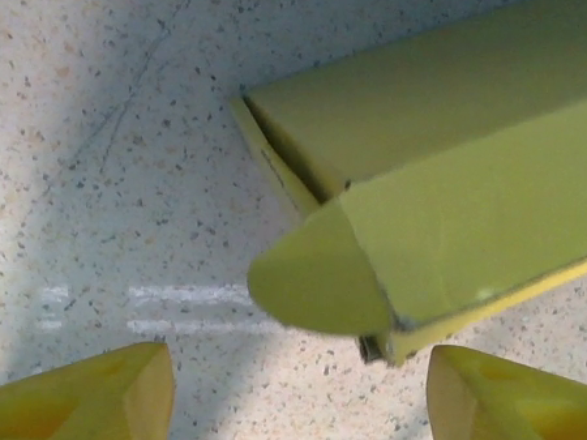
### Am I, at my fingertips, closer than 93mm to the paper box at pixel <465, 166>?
yep

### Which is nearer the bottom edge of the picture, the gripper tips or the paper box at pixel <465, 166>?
the gripper tips

